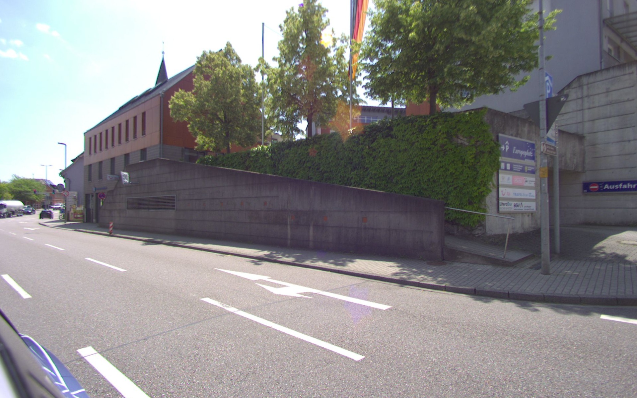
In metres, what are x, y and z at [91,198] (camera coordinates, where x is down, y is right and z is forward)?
(0.06, -23.47, 35.00)

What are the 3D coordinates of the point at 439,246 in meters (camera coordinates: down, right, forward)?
(1.18, 3.11, 8.22)

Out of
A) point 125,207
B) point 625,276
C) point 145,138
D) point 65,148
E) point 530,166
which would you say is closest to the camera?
point 625,276

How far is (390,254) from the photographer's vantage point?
29.6 feet

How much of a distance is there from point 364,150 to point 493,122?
421 centimetres

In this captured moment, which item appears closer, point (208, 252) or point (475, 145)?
point (475, 145)

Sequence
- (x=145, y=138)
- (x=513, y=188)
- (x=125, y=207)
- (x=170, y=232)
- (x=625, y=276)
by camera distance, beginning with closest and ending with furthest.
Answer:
1. (x=625, y=276)
2. (x=513, y=188)
3. (x=170, y=232)
4. (x=125, y=207)
5. (x=145, y=138)

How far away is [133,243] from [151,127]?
1211 centimetres

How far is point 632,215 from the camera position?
12388 mm

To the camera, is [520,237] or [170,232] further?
[170,232]

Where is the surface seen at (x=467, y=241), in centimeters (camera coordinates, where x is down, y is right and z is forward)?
(123, 446, 958)

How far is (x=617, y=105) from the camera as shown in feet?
42.1

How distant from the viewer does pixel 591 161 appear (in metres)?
13.4

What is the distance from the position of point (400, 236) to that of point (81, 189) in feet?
150

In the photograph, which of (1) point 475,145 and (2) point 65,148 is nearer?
(1) point 475,145

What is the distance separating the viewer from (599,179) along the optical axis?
13.3m

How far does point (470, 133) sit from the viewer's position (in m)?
9.78

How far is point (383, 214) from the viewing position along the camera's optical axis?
931cm

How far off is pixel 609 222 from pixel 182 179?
18.9 m

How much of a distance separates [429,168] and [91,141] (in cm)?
3708

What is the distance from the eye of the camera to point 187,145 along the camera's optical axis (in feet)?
83.6

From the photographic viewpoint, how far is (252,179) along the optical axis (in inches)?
519

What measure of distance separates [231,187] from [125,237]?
8374 mm
